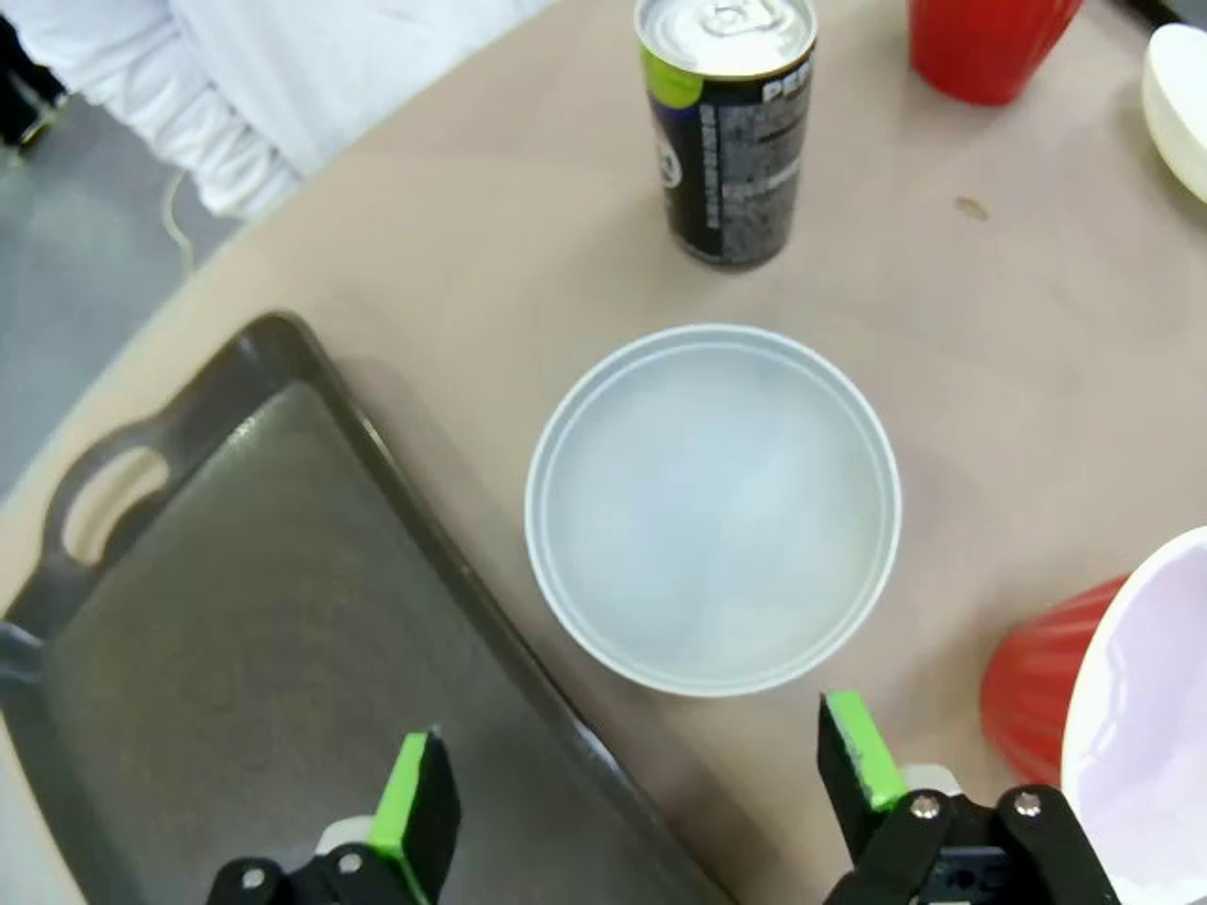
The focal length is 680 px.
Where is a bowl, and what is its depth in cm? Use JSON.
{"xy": [713, 500], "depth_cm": 24.1}
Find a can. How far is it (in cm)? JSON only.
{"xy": [727, 65], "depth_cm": 15.5}
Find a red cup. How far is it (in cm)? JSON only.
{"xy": [977, 48], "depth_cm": 22.6}
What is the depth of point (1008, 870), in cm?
8.4
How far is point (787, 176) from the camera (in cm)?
20.8
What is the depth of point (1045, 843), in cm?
7.9
